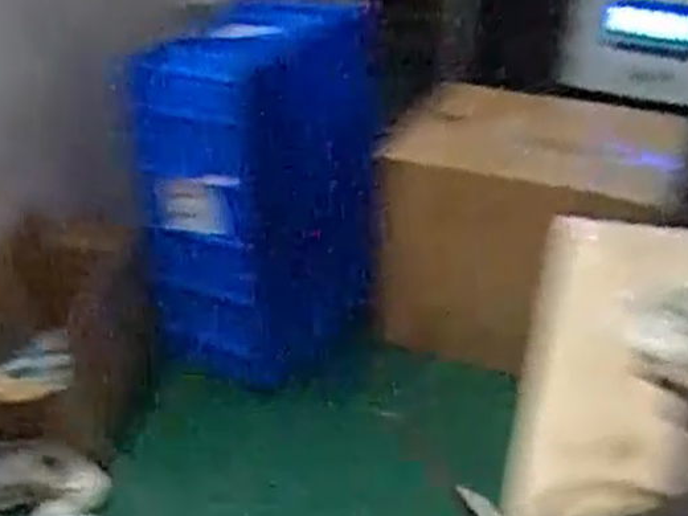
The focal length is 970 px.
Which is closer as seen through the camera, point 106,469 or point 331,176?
point 331,176

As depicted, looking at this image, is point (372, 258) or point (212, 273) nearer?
point (372, 258)

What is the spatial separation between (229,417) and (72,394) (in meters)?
0.263

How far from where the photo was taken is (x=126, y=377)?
1.492 m

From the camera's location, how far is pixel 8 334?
1.609 m

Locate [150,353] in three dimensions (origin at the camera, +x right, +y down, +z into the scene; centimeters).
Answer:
(-30.5, 15.1, 149.5)

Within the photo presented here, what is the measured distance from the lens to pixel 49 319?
61.48 inches

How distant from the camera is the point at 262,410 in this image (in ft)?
4.860

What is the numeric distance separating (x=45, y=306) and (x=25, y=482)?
0.969 feet

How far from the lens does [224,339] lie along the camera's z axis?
1466 mm

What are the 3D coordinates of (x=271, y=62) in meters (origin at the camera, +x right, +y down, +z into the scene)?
(-0.096, -0.252, 1.286)

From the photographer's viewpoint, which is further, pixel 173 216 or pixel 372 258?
pixel 173 216

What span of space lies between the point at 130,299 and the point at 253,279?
8.04 inches

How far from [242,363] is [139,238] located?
25.1cm

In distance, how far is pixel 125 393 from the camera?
58.60 inches

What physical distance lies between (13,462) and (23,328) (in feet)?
0.826

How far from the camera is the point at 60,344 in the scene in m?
1.522

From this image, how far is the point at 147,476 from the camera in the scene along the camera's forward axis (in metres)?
1.482

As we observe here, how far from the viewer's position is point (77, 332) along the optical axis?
1524 millimetres

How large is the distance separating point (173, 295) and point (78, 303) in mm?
166

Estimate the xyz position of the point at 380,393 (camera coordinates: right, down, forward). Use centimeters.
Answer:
(5.3, 20.2, 144.5)
